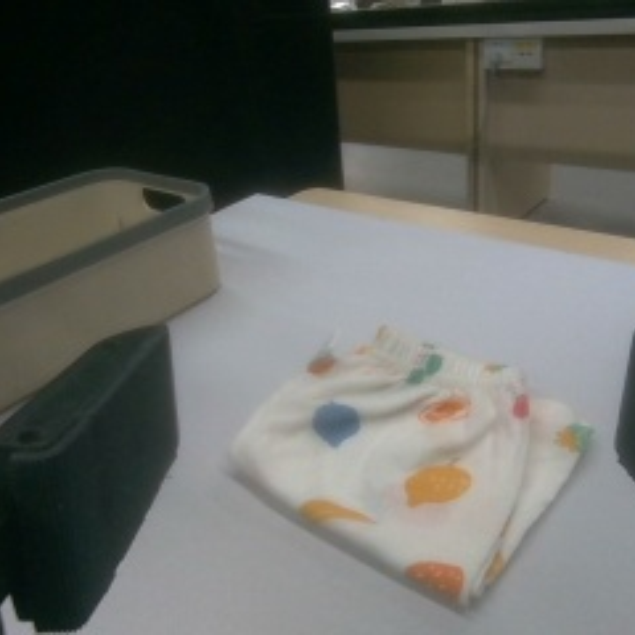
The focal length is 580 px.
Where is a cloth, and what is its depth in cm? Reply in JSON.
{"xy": [403, 443], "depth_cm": 31.1}
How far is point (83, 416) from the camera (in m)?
0.07
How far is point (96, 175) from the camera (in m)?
0.58
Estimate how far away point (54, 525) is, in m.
0.06
